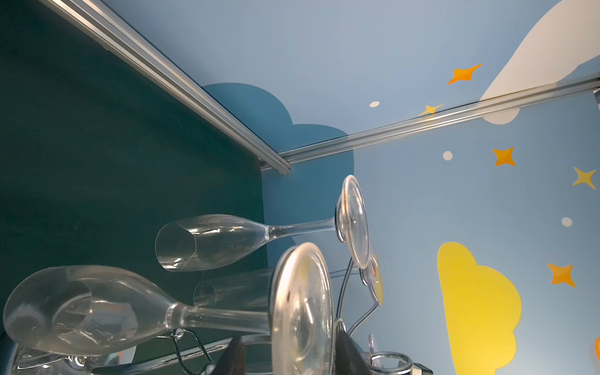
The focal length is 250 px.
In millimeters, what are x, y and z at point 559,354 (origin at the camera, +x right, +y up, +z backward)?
(625, -375, -617)

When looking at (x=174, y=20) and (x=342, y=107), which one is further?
(x=342, y=107)

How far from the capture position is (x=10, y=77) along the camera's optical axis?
0.278 metres

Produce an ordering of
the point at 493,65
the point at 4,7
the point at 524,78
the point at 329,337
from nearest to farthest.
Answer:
the point at 329,337, the point at 4,7, the point at 493,65, the point at 524,78

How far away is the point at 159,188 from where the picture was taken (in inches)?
17.63

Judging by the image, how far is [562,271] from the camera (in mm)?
642

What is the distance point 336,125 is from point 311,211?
27.4 centimetres

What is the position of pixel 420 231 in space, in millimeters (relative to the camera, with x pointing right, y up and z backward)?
(349, -123, -750)

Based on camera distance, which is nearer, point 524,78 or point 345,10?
point 345,10

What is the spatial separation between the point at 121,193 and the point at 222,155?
1.002ft

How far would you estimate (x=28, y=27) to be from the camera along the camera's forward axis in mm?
303

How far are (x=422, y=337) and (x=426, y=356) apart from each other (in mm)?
46

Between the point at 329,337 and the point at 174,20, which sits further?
the point at 174,20

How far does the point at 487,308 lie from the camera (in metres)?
0.673

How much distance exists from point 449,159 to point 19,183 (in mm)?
890

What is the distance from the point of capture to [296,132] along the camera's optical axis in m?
0.769

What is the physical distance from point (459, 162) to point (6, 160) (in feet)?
2.992

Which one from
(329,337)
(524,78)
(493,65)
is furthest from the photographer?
(524,78)

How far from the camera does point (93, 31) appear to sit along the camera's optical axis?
1.044 ft

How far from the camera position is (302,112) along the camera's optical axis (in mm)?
666

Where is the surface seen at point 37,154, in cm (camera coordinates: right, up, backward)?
(-30.9, 3.7, -28.7)

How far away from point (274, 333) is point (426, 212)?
0.777 meters

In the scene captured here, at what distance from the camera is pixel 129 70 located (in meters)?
0.427
